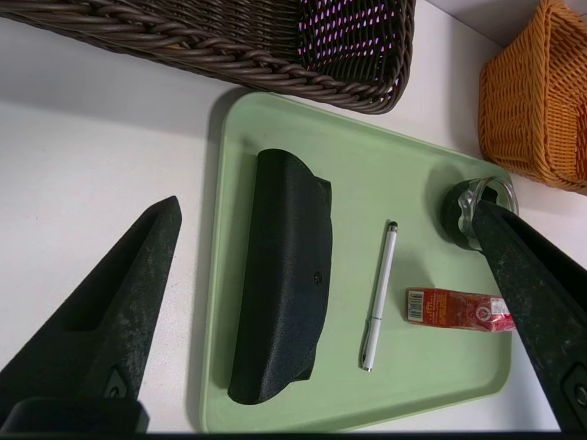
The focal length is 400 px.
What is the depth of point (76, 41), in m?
0.24
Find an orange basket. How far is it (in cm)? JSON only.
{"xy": [532, 118], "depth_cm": 39.0}
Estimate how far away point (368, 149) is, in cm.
37.2
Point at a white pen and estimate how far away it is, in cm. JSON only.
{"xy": [375, 321], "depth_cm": 35.8}
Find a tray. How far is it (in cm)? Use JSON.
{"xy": [440, 365], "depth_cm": 41.1}
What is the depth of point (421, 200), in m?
0.41
